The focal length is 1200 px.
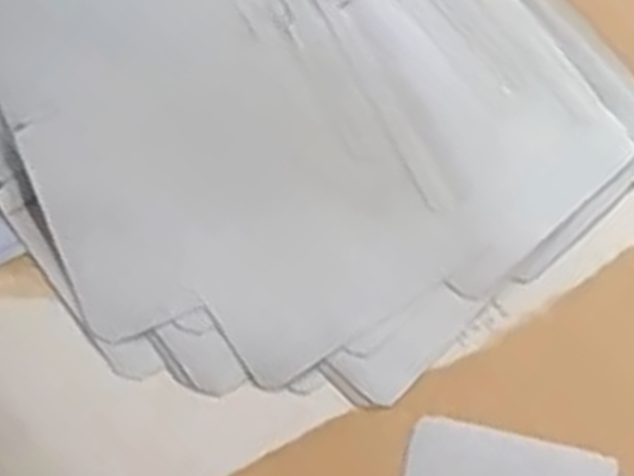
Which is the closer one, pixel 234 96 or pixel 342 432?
pixel 342 432

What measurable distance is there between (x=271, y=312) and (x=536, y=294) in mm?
115

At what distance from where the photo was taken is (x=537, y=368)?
0.505 meters

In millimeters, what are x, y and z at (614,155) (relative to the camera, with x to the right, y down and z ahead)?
(139, -38, 557)

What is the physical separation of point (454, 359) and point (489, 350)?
1.6cm

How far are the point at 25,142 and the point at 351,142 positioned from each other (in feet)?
0.477

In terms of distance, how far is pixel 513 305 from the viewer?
517mm

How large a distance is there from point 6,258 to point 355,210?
0.494 feet

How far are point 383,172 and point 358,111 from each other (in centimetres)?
3.2

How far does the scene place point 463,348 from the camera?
50.6 cm

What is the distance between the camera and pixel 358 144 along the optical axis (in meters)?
0.543

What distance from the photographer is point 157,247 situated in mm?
512

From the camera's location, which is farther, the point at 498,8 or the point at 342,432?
the point at 498,8

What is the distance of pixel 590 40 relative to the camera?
0.592 m

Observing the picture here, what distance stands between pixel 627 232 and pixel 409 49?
5.21 inches

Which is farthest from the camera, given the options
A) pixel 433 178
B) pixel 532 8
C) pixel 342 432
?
pixel 532 8

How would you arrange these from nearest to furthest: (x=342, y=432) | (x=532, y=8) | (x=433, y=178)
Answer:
(x=342, y=432), (x=433, y=178), (x=532, y=8)

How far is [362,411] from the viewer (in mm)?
490

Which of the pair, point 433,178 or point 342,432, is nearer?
point 342,432

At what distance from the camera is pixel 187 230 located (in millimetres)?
515

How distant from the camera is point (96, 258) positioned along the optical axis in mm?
509

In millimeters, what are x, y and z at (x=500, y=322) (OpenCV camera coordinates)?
(78, 35, 514)

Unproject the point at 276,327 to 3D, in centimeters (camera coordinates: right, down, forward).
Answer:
(-1.7, 3.7, 50.1)
